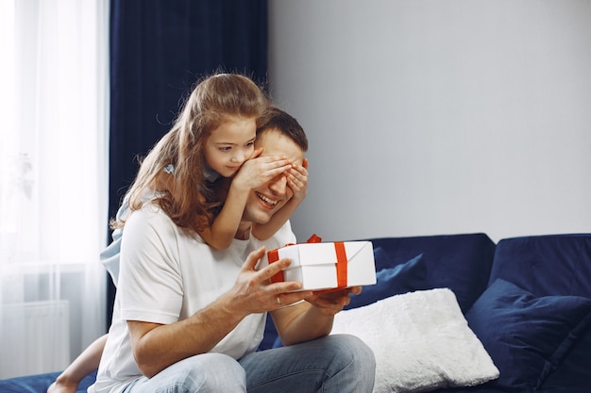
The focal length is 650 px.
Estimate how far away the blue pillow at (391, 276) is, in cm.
220.7
